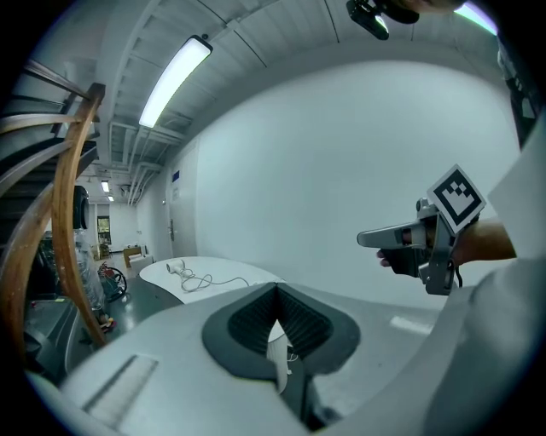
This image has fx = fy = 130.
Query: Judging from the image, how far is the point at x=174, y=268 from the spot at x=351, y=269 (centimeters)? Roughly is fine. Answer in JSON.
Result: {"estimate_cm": 104}
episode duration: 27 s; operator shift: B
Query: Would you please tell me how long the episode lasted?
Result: The episode lasted 27 seconds.
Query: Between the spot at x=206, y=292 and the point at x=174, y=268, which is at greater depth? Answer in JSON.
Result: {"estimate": "point at x=174, y=268"}
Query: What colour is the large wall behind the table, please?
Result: White
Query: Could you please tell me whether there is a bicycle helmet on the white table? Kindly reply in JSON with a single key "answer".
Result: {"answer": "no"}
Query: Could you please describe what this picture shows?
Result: A fisheye view of an indoor workspace with dark gripper jaws in the foreground, a white table with a cable on it, a wooden-framed item at the left, and a hand at the right with a device bearing a square black-and-white marker.
